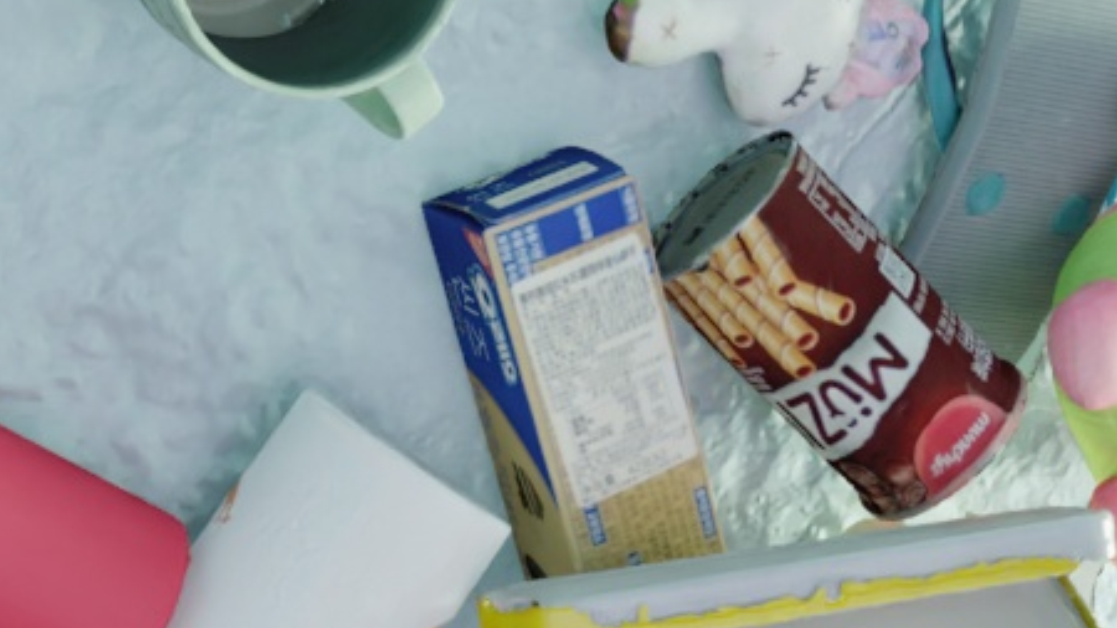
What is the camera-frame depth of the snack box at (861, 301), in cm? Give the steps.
Opposite edges: (699, 185), (977, 476)
Real span across the view: about 13.5 cm
Apparent span = sqrt((977 - 699)^2 + (476 - 185)^2) = 402 px
Focal length: about 2280 px
Depth = focal length * real span / apparent span = 2280 * 13.5 / 402 = 76.6 cm
